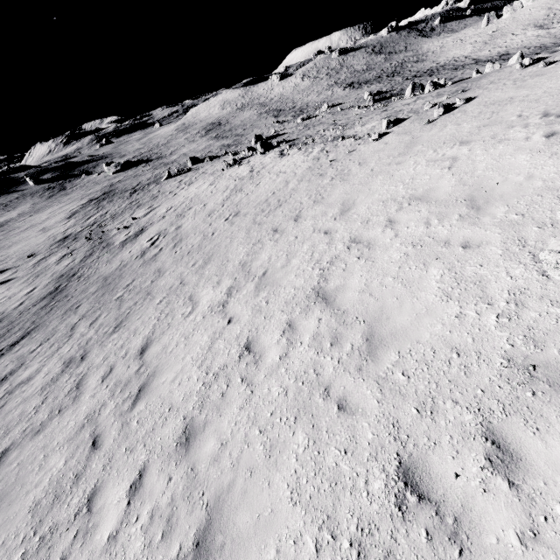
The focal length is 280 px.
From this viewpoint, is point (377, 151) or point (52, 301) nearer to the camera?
point (377, 151)

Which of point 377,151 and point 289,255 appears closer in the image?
point 289,255

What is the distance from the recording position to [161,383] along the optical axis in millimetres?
7148

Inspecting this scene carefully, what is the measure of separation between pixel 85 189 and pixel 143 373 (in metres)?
63.5

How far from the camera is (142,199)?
32281 mm

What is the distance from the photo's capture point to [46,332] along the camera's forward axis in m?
12.3

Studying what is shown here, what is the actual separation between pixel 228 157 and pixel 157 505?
131ft

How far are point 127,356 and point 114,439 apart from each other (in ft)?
9.21

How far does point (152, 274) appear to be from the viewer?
1304 cm

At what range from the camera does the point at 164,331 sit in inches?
353

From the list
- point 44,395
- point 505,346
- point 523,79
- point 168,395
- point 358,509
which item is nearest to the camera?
point 358,509

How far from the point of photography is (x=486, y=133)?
28.9 ft

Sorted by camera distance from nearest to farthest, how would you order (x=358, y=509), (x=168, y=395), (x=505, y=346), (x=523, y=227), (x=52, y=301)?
(x=358, y=509) → (x=505, y=346) → (x=523, y=227) → (x=168, y=395) → (x=52, y=301)

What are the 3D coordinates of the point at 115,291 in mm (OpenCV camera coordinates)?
(-7713, 552, 13094)

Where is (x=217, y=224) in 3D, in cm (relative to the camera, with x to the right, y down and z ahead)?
(-335, -298, 1499)

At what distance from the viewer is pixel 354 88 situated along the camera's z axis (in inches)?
2478

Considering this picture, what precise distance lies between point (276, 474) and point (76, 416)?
6241 millimetres

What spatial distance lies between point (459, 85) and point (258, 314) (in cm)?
1819

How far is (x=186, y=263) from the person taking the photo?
12.5 meters

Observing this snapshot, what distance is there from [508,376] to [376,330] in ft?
6.76

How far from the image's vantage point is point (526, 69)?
38.6ft

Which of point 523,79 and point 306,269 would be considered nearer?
point 306,269

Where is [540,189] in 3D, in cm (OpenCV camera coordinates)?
(549, -191, 591)
